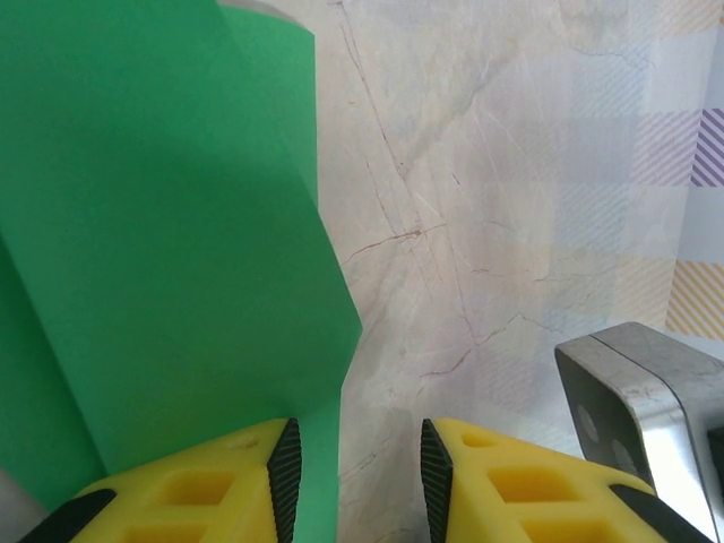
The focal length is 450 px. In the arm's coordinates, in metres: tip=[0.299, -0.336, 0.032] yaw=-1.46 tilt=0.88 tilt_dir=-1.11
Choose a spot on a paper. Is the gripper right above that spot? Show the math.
Paper: pixel (162, 229)
Where the gripper would land: (315, 420)
Offset right in the picture ≈ -0.031 m
Offset up in the picture ≈ 0.046 m
Picture right, in the arm's axes = (cos(yaw), sin(yaw)) = (cos(-1.46), sin(-1.46)) = (0.111, -0.994)
Picture up, in the arm's axes = (-sin(yaw), cos(yaw)) = (0.994, 0.111)
Move = offset right × picture right + offset up × picture up = -0.031 × (0.111, -0.994) + 0.046 × (0.994, 0.111) = (0.042, 0.036) m
New position = tip + move = (0.299, -0.336) + (0.042, 0.036) = (0.341, -0.300) m
Length of the move = √(0.042² + 0.036²) = 0.055 m
Lined up (within 0.02 m)? 0.055 ≥ 0.02, so no
